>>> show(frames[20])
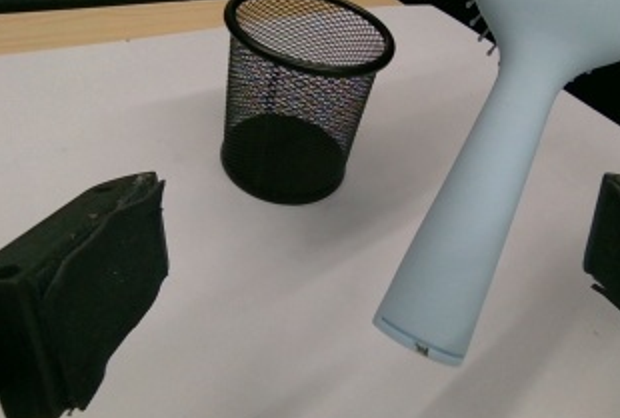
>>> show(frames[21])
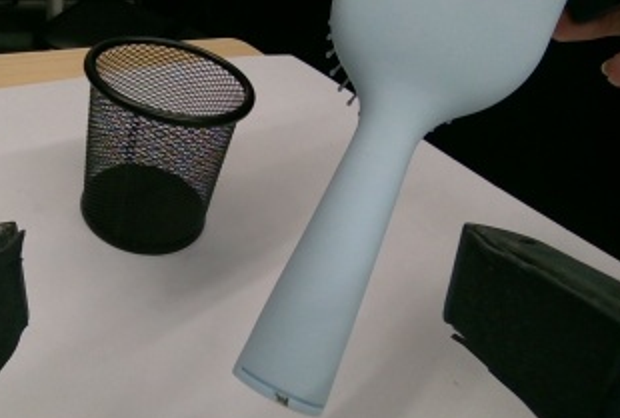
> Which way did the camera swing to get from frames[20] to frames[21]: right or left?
right
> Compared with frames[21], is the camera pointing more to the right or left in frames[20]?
left
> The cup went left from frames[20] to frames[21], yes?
yes
